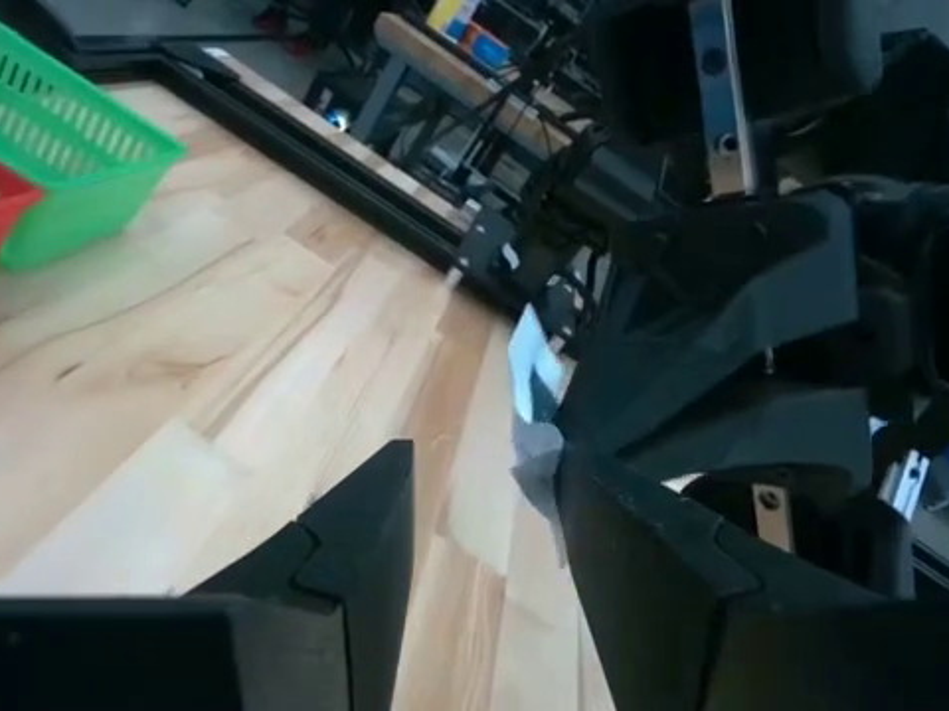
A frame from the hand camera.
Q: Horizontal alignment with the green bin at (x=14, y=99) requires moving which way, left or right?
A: left
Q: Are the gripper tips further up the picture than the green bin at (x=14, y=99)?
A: nope
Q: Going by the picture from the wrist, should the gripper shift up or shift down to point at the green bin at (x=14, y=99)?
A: up
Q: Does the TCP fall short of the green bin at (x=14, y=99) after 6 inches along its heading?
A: yep
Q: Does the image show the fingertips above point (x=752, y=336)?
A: nope
